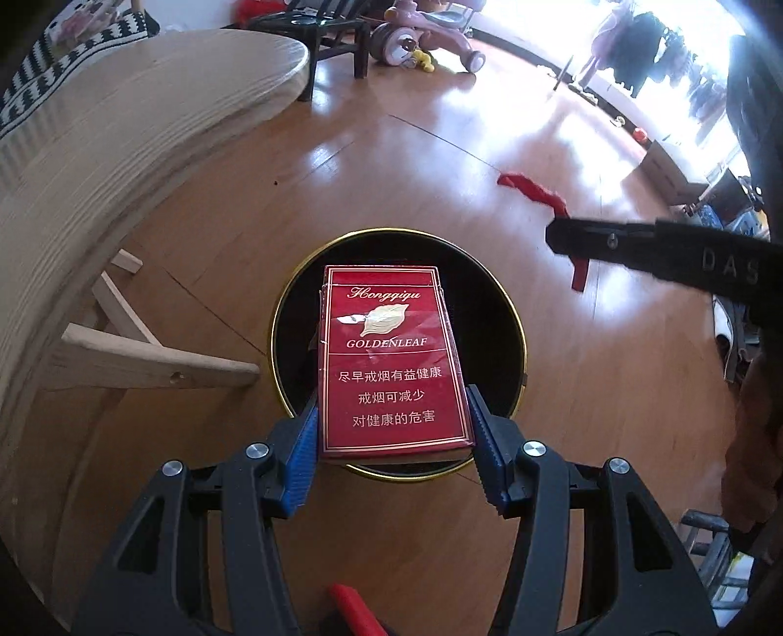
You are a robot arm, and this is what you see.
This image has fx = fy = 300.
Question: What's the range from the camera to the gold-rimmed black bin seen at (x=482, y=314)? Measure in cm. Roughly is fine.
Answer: 35 centimeters

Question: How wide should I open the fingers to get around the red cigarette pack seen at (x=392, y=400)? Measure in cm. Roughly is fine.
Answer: 6 centimeters

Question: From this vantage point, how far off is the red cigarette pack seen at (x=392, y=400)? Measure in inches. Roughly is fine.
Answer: 4 inches

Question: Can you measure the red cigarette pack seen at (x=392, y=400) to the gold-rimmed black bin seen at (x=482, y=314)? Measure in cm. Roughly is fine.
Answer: 27 centimeters

